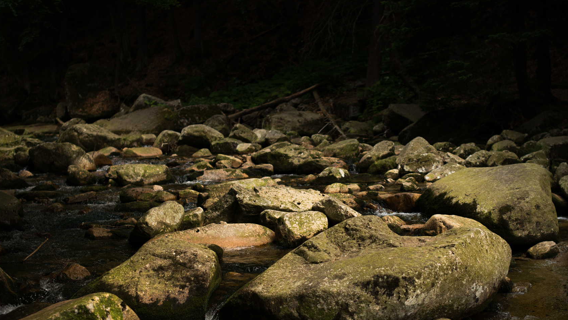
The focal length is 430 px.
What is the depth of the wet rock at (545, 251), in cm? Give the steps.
Edge pixels: (526, 252), (558, 248)
Physical size: about 36.8 cm
Size in the image = sqrt((558 - 526)^2 + (252 - 248)^2) = 32 px
Depth = focal length * physical size / size in the image = 430 * 36.8 / 32 = 494.5 cm
